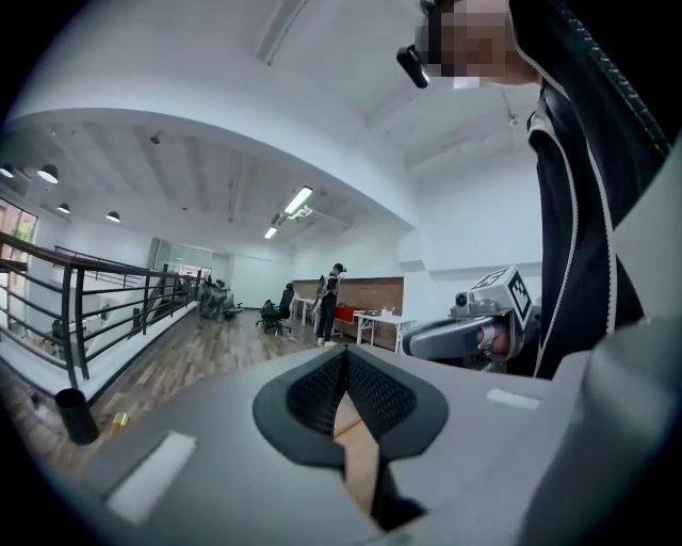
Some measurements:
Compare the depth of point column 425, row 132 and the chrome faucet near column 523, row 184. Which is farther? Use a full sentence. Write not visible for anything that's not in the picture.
not visible
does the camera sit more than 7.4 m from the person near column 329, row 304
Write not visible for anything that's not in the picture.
No.
